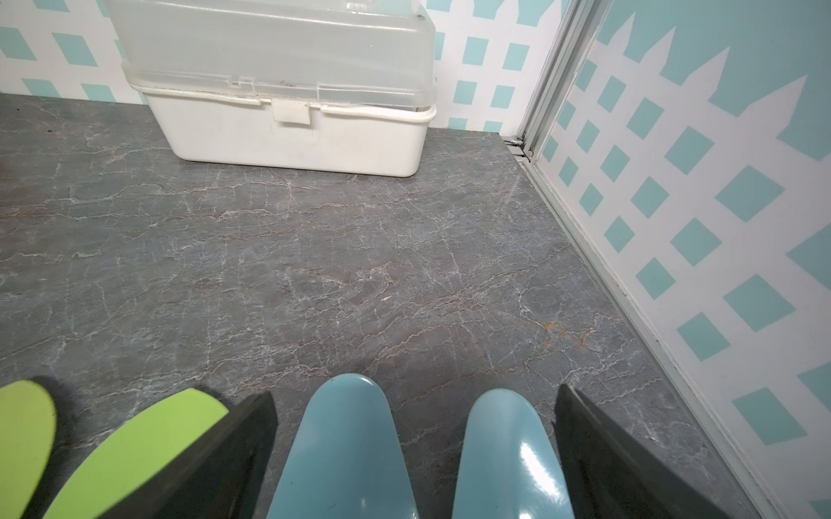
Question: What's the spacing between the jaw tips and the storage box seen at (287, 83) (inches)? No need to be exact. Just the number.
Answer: 10

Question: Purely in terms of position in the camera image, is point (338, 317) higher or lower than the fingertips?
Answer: higher

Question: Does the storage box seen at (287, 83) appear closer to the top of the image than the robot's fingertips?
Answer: yes

